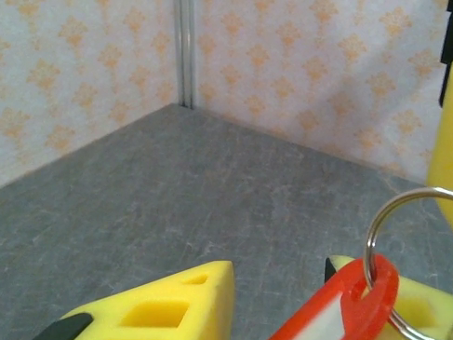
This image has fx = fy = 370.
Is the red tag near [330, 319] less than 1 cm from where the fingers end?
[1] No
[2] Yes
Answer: 1
